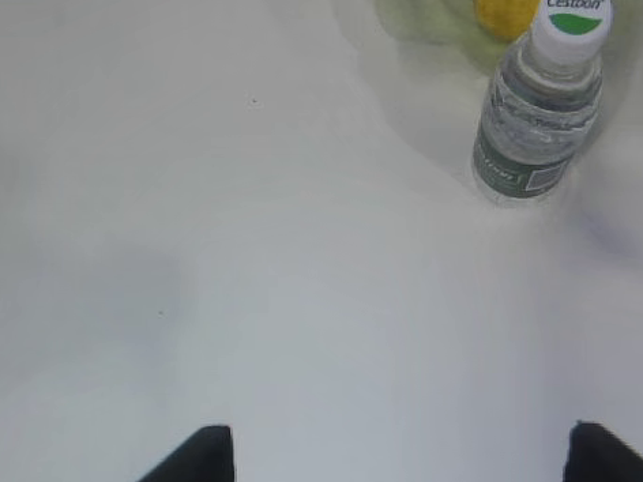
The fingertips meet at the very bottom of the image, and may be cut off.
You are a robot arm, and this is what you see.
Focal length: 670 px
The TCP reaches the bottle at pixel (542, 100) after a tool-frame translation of 7.2 cm right, 4.5 cm up and 24.0 cm forward.
